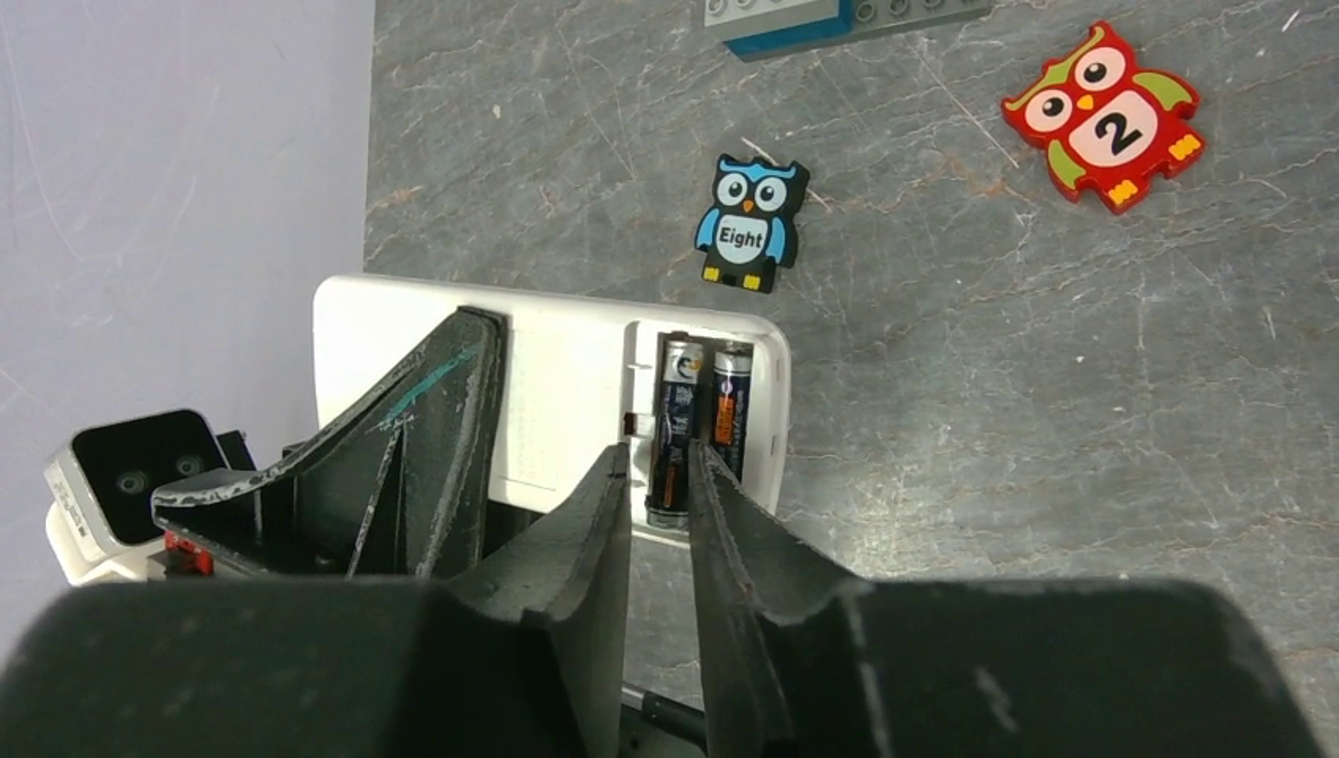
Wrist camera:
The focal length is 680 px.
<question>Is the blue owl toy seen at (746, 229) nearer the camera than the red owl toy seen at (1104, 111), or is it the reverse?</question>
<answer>red owl toy</answer>
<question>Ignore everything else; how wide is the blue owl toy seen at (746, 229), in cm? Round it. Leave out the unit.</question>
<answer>5</answer>
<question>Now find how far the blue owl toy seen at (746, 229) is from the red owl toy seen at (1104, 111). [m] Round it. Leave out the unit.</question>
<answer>0.17</answer>
